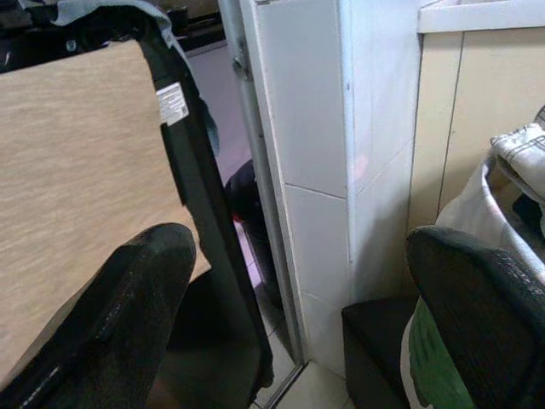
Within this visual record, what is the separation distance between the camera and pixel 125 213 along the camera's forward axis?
0.422m

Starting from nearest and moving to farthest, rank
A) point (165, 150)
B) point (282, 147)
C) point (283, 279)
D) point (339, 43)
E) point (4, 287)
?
point (4, 287) → point (339, 43) → point (165, 150) → point (282, 147) → point (283, 279)

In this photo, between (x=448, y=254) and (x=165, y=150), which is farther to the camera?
(x=165, y=150)

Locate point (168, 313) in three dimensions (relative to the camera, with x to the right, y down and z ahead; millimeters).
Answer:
(-27, 27, 86)

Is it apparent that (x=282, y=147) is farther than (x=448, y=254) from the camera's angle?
Yes

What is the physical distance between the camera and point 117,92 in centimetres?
38.9

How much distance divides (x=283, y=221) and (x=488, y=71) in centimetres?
38.7

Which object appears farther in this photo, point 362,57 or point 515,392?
point 362,57

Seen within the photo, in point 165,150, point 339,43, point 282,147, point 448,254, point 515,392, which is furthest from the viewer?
point 282,147

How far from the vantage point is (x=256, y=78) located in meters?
0.479

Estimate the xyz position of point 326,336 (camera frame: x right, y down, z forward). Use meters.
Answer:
(0.111, 0.296, 0.773)

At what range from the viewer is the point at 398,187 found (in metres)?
0.621

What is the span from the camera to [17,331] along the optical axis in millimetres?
349

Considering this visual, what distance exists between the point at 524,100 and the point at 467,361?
21.19 inches

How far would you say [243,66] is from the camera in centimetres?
48.3

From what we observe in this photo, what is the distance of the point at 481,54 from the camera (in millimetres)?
487

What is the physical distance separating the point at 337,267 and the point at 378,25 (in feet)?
1.226

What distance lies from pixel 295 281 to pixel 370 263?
6.39 inches

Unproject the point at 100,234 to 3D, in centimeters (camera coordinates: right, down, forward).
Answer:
(-20.4, 3.5, 40.0)

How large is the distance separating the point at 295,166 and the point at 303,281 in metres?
0.269

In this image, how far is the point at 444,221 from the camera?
13.86 inches

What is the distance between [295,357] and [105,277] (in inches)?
34.06

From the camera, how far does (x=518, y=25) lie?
0.441 meters
